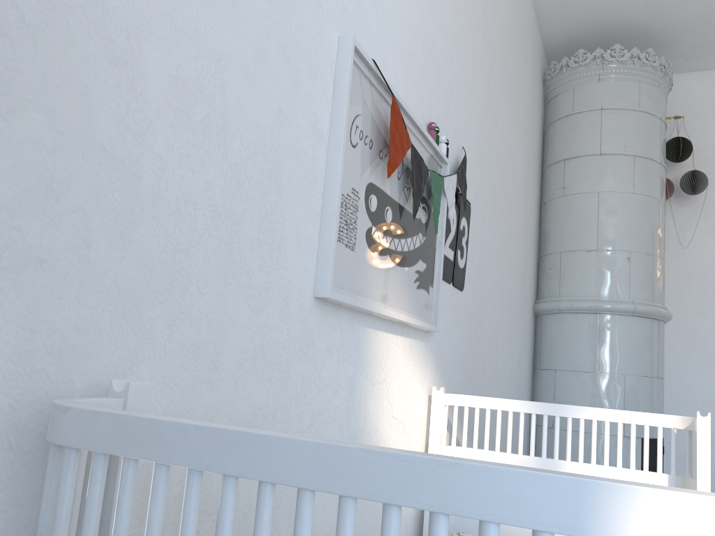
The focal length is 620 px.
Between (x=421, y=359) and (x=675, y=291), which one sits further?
(x=675, y=291)

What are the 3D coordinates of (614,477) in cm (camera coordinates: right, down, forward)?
(65, 52, 157)

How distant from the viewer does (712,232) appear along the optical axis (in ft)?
12.4

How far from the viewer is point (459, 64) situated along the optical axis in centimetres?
197

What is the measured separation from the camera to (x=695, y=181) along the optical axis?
3597 mm

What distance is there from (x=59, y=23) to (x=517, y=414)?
2941 millimetres

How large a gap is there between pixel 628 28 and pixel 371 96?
9.78 ft

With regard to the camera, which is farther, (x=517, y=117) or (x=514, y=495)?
(x=517, y=117)

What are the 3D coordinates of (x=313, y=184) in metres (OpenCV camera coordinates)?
(-0.08, -0.15, 1.08)

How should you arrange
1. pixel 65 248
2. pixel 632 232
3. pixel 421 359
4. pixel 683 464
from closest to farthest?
pixel 65 248 < pixel 421 359 < pixel 632 232 < pixel 683 464

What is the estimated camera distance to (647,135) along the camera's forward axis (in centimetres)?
349

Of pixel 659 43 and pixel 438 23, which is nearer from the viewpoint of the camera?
pixel 438 23

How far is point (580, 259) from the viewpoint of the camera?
3.42 meters

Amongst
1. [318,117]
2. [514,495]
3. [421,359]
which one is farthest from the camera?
[421,359]

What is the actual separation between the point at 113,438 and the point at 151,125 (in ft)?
1.24

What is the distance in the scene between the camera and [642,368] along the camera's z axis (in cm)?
328

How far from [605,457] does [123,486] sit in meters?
1.42

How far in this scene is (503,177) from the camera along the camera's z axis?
8.81ft

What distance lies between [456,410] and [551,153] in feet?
7.93

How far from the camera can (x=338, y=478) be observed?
40cm

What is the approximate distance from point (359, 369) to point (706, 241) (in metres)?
3.32

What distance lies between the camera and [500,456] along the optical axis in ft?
5.55

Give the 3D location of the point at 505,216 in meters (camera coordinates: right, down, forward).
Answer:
(0.66, -0.25, 2.76)
